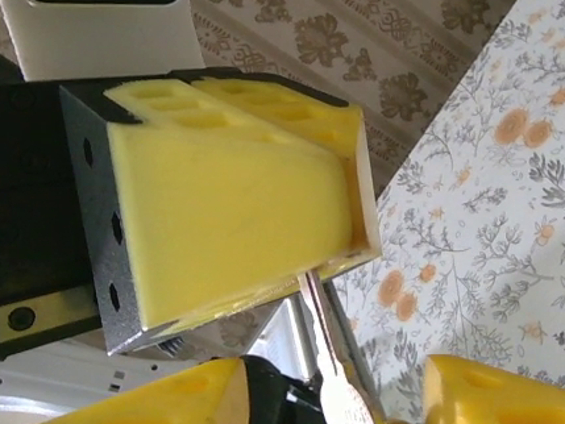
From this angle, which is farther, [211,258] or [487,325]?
[487,325]

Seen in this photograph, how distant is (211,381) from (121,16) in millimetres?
101

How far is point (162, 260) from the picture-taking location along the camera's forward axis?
3.24 inches

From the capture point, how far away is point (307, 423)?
17.85 inches

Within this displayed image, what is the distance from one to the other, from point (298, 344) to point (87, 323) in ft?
1.791

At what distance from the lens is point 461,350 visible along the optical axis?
407 mm

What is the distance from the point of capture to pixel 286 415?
446mm

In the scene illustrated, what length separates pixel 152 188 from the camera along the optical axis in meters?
0.081

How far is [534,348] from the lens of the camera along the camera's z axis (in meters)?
0.346

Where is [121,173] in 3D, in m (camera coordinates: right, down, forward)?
(-0.025, -0.006, 0.082)

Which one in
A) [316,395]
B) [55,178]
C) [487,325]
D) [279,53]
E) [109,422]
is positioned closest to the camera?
[109,422]

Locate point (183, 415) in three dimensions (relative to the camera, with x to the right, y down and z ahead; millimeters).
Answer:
(-14, 28, 74)

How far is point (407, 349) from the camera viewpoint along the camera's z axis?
466 mm

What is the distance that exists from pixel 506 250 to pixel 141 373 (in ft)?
1.018

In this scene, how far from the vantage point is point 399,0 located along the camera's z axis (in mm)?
634

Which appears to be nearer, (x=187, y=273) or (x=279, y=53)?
(x=187, y=273)

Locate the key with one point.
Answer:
(325, 358)

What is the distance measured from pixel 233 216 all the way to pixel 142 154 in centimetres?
1.7
